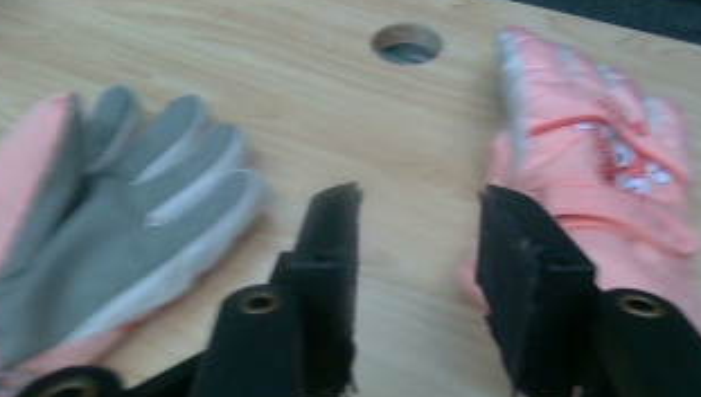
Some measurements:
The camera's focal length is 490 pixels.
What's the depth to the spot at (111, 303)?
roughly 19.8cm
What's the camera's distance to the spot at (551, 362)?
roughly 7.5cm
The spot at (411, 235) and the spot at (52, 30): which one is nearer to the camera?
the spot at (411, 235)
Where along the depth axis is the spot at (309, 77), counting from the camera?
roughly 32.1cm
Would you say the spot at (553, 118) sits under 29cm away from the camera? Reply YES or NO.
YES
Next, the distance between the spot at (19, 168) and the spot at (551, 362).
roughly 22.0cm
